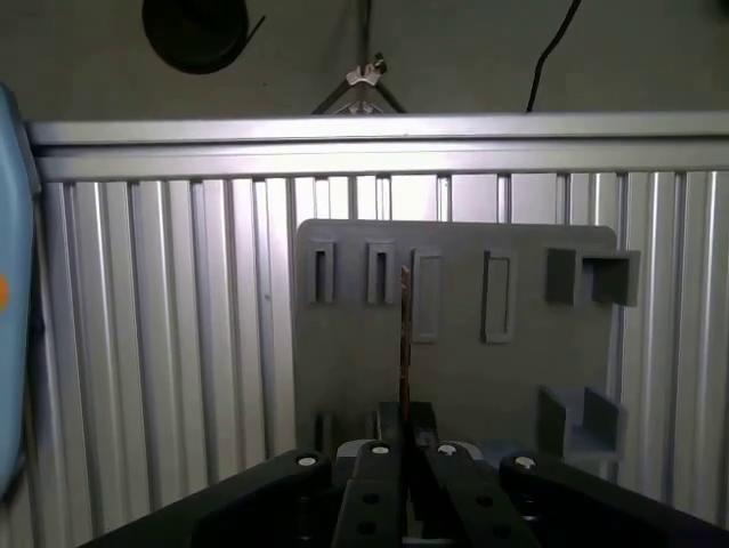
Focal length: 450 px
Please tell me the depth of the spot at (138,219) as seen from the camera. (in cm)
approximately 28.9 centimeters

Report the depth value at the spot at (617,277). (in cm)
approximately 26.5 centimeters

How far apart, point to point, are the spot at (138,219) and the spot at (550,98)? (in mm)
approximately 1057 millimeters

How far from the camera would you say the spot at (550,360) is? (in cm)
approximately 29.4 centimeters

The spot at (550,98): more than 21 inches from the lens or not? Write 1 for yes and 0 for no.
1

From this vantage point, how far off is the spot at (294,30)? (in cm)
approximately 104.3 centimeters

